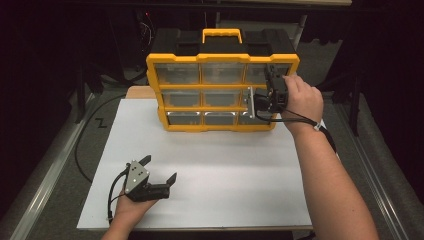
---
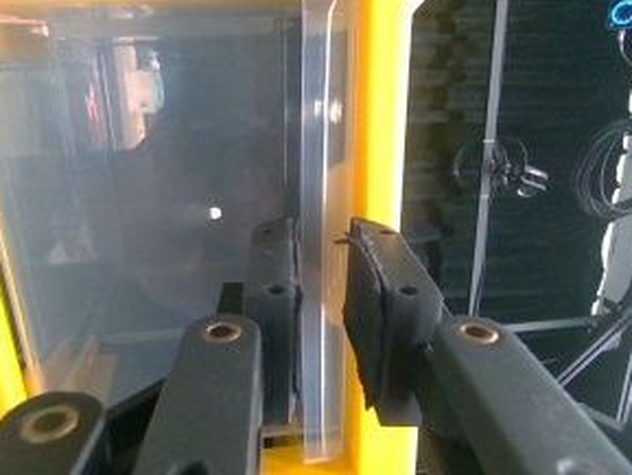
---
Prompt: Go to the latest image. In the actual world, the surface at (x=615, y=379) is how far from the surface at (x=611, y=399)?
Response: 0.06 m.

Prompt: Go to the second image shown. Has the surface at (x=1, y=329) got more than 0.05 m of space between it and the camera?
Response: Yes.

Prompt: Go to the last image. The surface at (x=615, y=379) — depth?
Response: 1.33 m.

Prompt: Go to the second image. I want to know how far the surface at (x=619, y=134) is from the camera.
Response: 1.20 m.

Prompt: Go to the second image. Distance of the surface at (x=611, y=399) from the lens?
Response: 1.34 m.

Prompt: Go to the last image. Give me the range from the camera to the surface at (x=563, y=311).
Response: 2.21 m.

